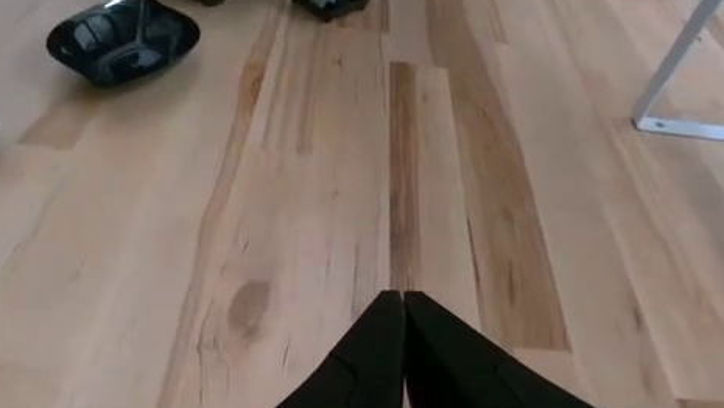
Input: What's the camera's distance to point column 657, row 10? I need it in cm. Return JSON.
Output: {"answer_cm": 51}
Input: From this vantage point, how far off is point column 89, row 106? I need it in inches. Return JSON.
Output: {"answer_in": 12}
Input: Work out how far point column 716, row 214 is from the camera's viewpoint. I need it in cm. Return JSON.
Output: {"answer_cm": 32}
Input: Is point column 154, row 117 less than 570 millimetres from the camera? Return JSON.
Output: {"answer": true}
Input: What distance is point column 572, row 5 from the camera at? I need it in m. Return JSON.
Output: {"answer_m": 0.49}
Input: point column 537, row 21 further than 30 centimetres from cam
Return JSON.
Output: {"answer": true}
